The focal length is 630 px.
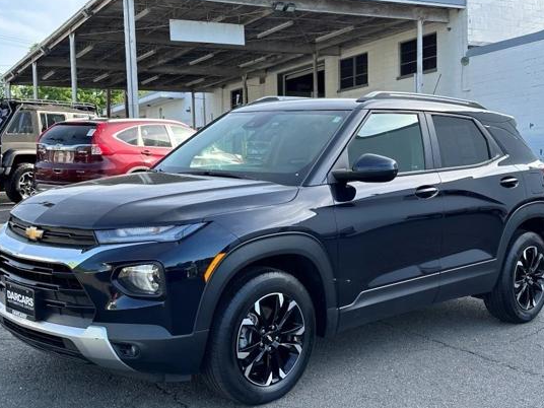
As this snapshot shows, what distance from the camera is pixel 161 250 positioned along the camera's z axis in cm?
320

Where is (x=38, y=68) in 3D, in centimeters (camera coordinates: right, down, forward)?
(-1044, -605, 2845)

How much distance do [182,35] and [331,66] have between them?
11.1 metres

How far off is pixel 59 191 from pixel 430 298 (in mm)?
2609

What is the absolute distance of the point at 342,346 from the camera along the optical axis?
4.68 meters

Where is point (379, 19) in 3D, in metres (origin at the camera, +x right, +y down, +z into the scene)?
(3.46, -5.95, 20.49)

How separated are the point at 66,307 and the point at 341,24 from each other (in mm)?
20093

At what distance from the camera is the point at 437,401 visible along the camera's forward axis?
12.2ft

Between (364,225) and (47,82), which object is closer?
(364,225)

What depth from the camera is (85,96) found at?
63293mm

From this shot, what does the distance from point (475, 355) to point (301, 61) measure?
25540 millimetres

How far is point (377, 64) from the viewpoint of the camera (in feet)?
79.6

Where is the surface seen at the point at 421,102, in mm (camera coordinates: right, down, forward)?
(1129, -769, 4767)

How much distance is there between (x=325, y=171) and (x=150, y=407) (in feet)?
5.73

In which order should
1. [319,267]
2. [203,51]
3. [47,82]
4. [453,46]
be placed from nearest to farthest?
[319,267]
[453,46]
[203,51]
[47,82]

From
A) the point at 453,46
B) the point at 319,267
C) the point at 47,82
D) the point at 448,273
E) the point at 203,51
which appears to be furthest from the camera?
the point at 47,82

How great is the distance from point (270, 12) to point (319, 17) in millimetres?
2190

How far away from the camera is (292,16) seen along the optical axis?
67.7ft

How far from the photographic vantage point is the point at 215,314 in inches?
134

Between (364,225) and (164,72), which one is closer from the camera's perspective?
(364,225)

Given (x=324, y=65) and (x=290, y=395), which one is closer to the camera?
(x=290, y=395)

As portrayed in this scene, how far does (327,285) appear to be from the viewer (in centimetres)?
380

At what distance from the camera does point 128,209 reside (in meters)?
3.35
